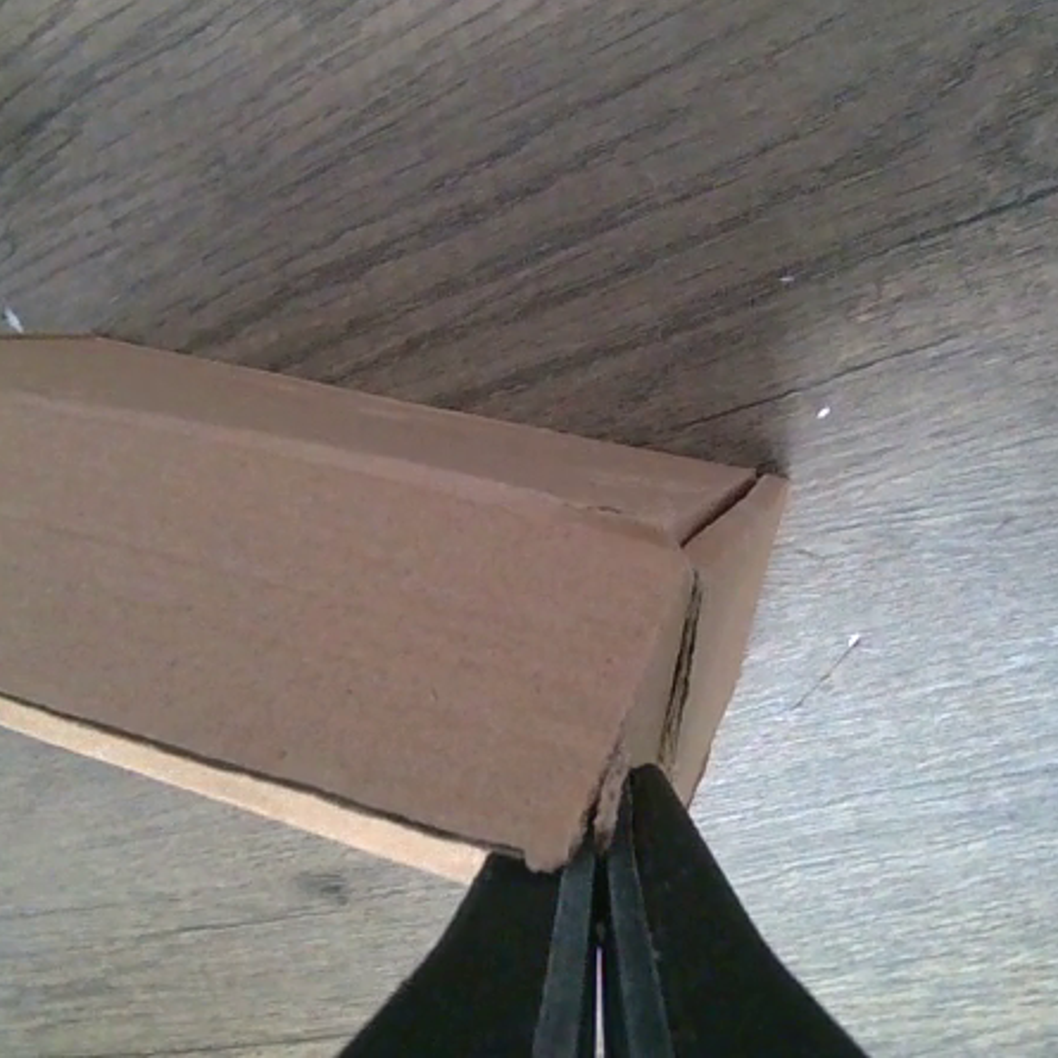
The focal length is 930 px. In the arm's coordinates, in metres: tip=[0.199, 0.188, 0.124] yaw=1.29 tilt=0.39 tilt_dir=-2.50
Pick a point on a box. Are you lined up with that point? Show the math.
Box: at (255, 548)
Where the gripper would land: (761, 547)
Error right in the picture ≈ -0.039 m
Error up in the picture ≈ 0.025 m
Picture right, in the arm's axes = (cos(yaw), sin(yaw)) = (cos(1.29), sin(1.29)) = (0.277, 0.961)
Picture up, in the arm's axes = (-sin(yaw), cos(yaw)) = (-0.961, 0.277)
Move = error right × picture right + error up × picture up = -0.039 × (0.277, 0.961) + 0.025 × (-0.961, 0.277) = (-0.035, -0.031) m
Goal = tip + move = (0.199, 0.188) + (-0.035, -0.031) = (0.164, 0.157) m
Length of the move = √((-0.035)² + (-0.031)²) = 0.047 m
Lined up (within 0.02 m)? 0.047 ≥ 0.02, so no
